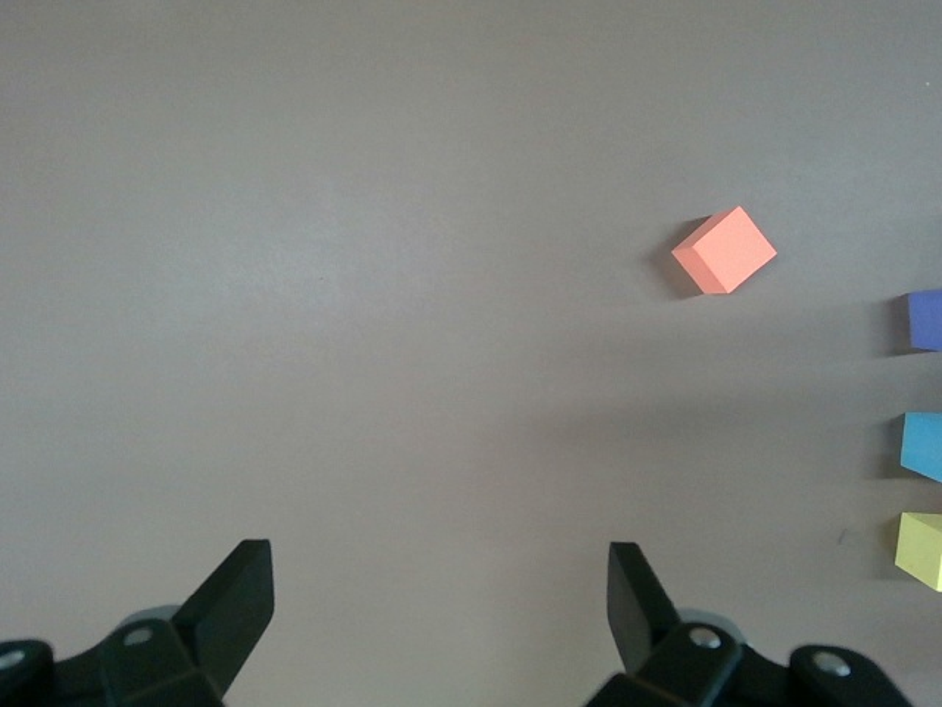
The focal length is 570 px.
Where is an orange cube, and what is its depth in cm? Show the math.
Pixel: (727, 249)
Edges: (692, 278), (755, 225)
Apparent size = sqrt((755 - 692)^2 + (278 - 225)^2) = 82 px
Actual size ≈ 7.7 cm
Distance = focal length * actual size / apparent size = 570 * 7.7 / 82 = 53.5 cm
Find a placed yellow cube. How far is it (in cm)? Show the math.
Pixel: (920, 529)
Edges: (918, 513), (918, 579)
Apparent size = 579 - 513 = 66 px
Actual size ≈ 7.0 cm
Distance = focal length * actual size / apparent size = 570 * 7.0 / 66 = 60.5 cm
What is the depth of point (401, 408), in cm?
63.9
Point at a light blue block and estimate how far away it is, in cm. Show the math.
Pixel: (920, 455)
Edges: (921, 413), (921, 473)
Apparent size = 473 - 413 = 60 px
Actual size ≈ 6.4 cm
Distance = focal length * actual size / apparent size = 570 * 6.4 / 60 = 60.8 cm
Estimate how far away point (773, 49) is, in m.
0.589
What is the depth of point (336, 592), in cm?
66.5
